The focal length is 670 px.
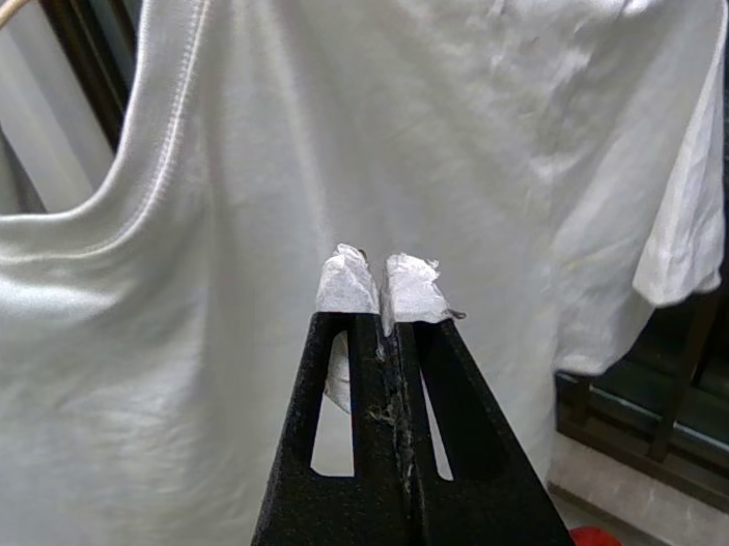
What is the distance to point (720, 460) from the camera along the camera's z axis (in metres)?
0.990

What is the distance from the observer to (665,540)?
3.256 ft

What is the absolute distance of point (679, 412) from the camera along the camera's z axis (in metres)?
0.991

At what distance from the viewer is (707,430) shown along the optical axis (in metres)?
0.983

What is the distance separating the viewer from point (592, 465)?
1.081 meters
